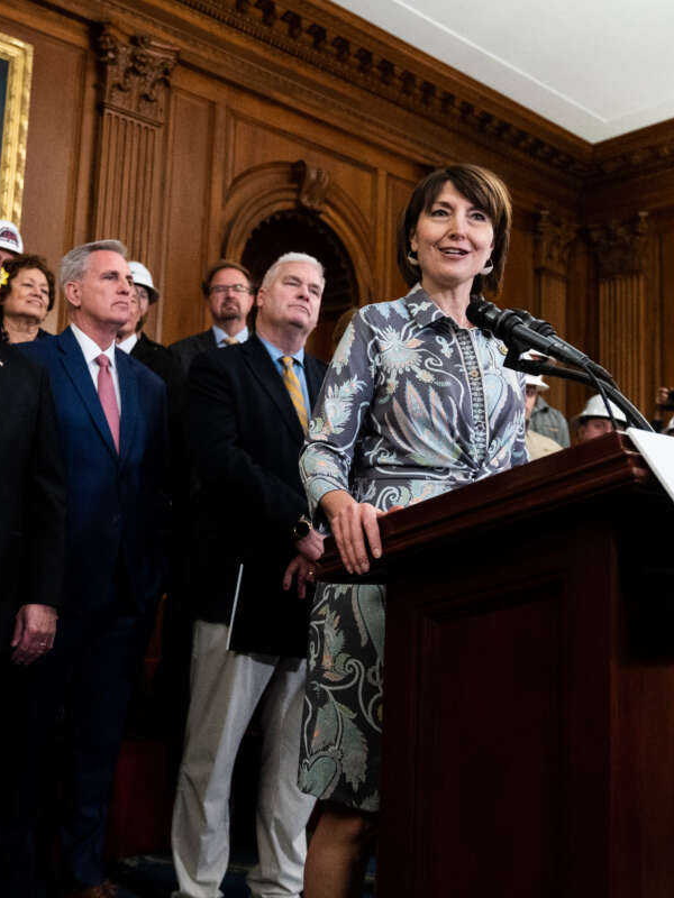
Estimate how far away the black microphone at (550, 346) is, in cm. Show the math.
Edge pixels: (468, 307), (615, 384)
True size parallel to the image plane ≈ 20.3 cm
Size in pixels = √((615 - 468)² + (384 - 307)²) = 166 px
Focal length ≈ 900 px
Depth = focal length × true size / size in pixels = 900 × 20.3 / 166 = 110.1 cm
